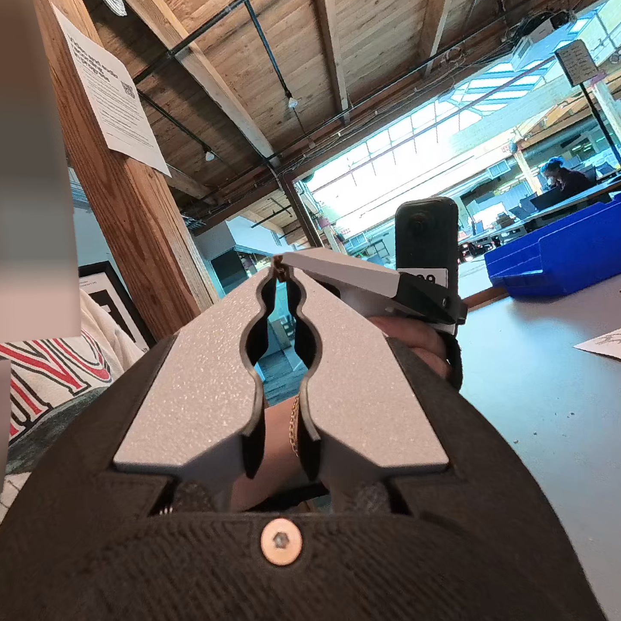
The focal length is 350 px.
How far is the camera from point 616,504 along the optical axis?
7.71 inches

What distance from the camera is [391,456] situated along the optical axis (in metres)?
0.067

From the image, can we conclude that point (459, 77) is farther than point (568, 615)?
Yes

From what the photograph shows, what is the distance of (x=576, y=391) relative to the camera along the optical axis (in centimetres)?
31.6

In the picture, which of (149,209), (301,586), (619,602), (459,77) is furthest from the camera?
(459,77)

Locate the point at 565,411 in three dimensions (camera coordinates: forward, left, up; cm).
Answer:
(29.3, -19.6, -7.8)

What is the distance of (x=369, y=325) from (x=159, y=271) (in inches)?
36.12

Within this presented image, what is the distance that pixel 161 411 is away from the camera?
71 millimetres

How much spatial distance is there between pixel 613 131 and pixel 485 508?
6.940 metres

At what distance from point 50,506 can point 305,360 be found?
0.069 metres

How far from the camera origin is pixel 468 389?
409 millimetres

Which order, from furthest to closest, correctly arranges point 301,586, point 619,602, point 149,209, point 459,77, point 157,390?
point 459,77, point 149,209, point 619,602, point 157,390, point 301,586

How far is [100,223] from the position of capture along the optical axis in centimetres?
92.5

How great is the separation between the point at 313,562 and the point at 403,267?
0.256 metres

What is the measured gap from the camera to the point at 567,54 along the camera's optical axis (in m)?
2.876

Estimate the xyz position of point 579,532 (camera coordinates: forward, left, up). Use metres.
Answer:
(0.189, -0.131, -0.110)

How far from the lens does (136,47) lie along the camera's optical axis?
8.747 feet

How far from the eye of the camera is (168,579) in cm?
4.5

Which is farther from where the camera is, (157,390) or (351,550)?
(157,390)

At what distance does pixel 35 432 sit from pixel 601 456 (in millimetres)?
354

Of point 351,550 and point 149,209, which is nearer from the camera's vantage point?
point 351,550

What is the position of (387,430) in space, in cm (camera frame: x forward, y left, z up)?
(7.2, -1.5, -2.4)
